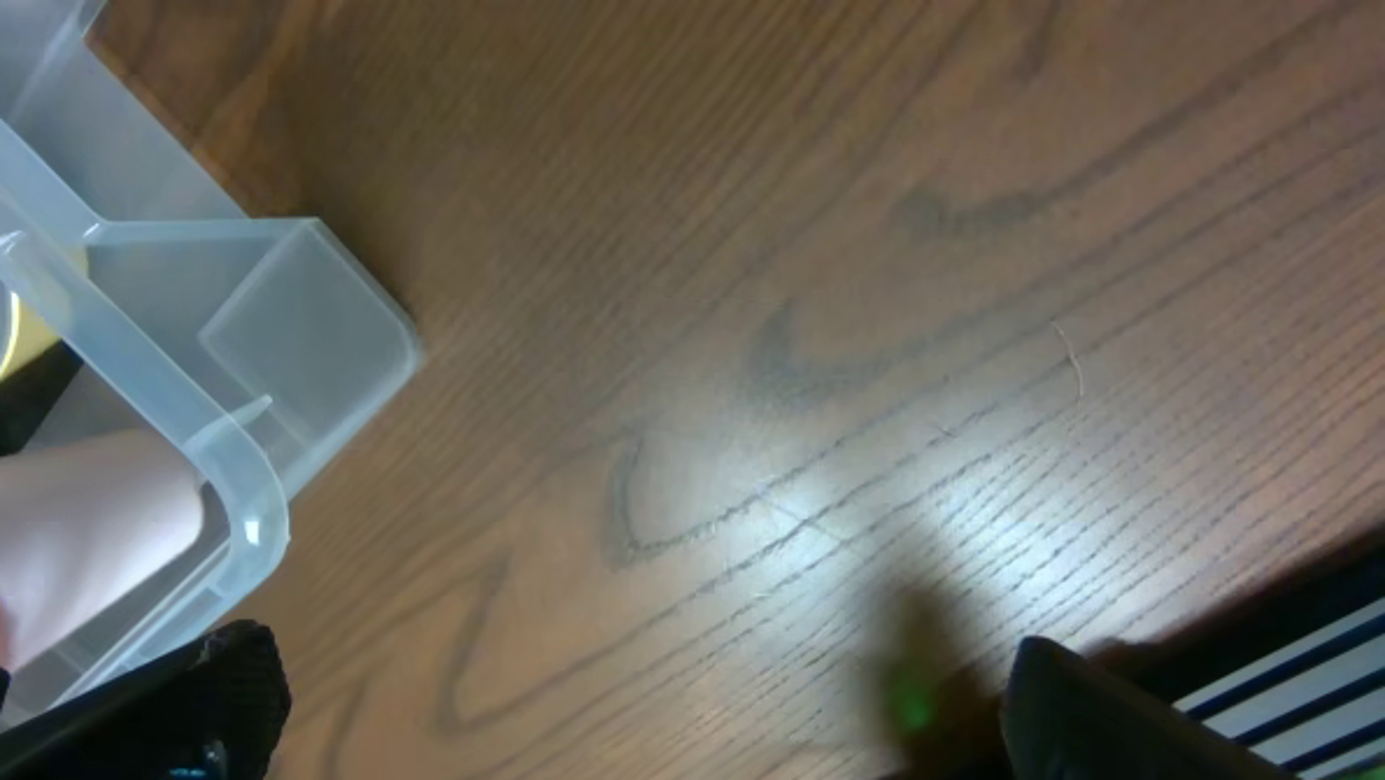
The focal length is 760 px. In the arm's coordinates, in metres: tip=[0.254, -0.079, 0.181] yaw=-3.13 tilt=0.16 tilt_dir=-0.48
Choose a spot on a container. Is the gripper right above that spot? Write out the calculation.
Container: at (238, 336)
Where the gripper would land: (714, 330)
Gap right in the picture: about -0.191 m
Gap up in the picture: about -0.009 m
Picture right, in the arm's axes = (cos(yaw), sin(yaw)) = (cos(-3.13), sin(-3.13)) = (-1.000, -0.012)
Picture up, in the arm's axes = (-sin(yaw), cos(yaw)) = (0.012, -1.000)
Move = gap right * picture right + gap up * picture up = -0.191 * (-1.000, -0.012) + (-0.009) * (0.012, -1.000) = (0.191, 0.011) m
Goal = tip + move = (0.254, -0.079) + (0.191, 0.011) = (0.445, -0.068) m
Length of the move = sqrt(0.191^2 + 0.011^2) = 0.191 m
Lined up (within 0.02 m)? 0.191 >= 0.02, so no
